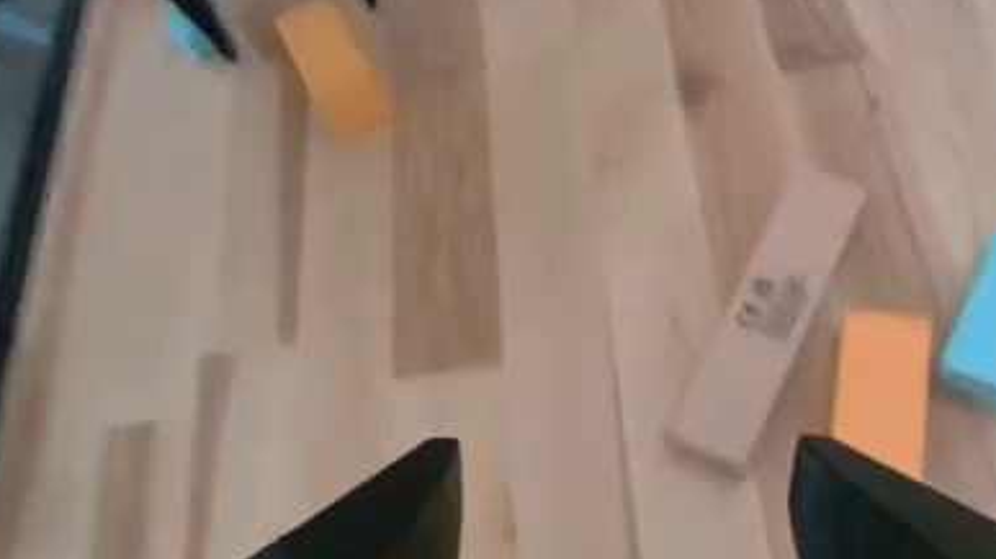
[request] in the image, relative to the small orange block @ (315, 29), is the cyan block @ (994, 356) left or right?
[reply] Right.
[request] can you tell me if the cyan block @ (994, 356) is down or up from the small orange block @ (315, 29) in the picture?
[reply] Down.
